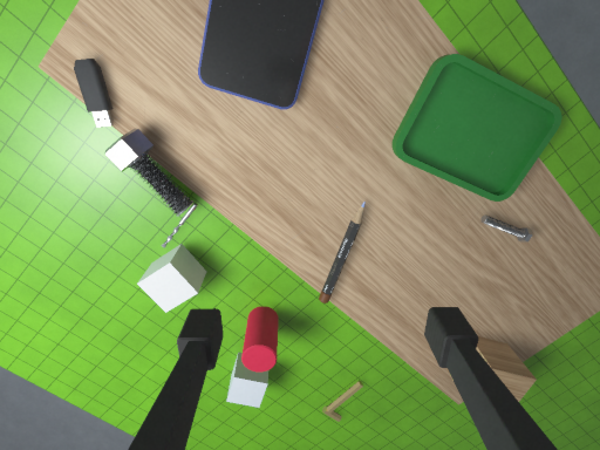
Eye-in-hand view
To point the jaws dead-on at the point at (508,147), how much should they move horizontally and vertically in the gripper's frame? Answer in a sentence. To center the point at (508,147) on the tool axis, the gripper moves 17.2 cm right and 2.1 cm up.
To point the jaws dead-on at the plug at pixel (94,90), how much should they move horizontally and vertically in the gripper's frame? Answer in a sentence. To center the plug at pixel (94,90) on the tool axis, the gripper moves 16.2 cm left and 6.7 cm up.
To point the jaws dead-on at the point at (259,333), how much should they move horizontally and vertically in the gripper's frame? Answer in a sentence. To center the point at (259,333) on the tool axis, the gripper moves 4.4 cm left and 13.9 cm down.
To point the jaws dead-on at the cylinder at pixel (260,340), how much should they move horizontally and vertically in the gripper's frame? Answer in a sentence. To center the cylinder at pixel (260,340) on the tool axis, the gripper moves 4.2 cm left and 13.9 cm down.
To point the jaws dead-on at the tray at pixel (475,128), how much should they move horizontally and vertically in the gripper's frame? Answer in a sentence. To center the tray at pixel (475,128) on the tool axis, the gripper moves 14.0 cm right and 3.7 cm up.
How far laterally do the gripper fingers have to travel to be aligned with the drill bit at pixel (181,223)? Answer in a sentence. The side-to-side move that centers the gripper on the drill bit at pixel (181,223) is 11.4 cm left.
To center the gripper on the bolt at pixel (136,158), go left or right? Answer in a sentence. Aligning the TCP with the bolt at pixel (136,158) requires a shift to the left.
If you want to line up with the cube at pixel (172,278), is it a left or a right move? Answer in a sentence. Relative to the end effector, the cube at pixel (172,278) falls on the left.
